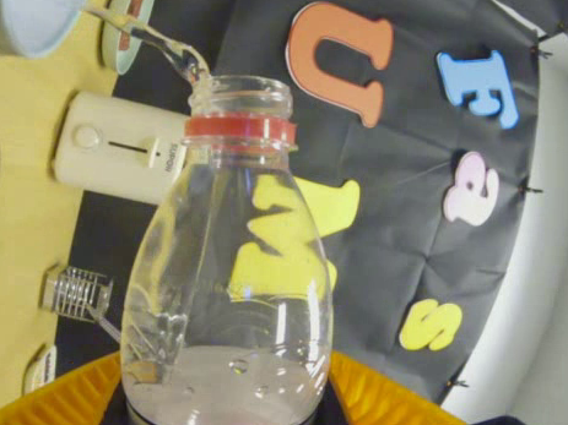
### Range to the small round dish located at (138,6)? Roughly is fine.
I'd estimate 0.49 meters.

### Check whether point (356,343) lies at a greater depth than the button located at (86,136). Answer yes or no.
Yes

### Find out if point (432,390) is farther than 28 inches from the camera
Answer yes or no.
Yes

